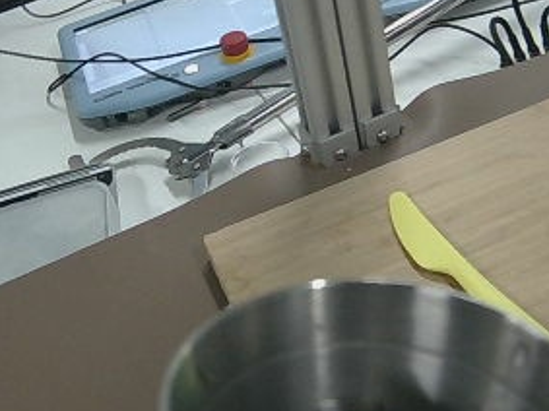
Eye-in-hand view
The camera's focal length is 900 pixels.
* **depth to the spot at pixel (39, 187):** 819 mm
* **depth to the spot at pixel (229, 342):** 275 mm
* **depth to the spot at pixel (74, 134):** 918 mm
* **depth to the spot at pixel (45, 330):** 554 mm
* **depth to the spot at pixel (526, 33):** 779 mm
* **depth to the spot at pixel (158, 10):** 1027 mm
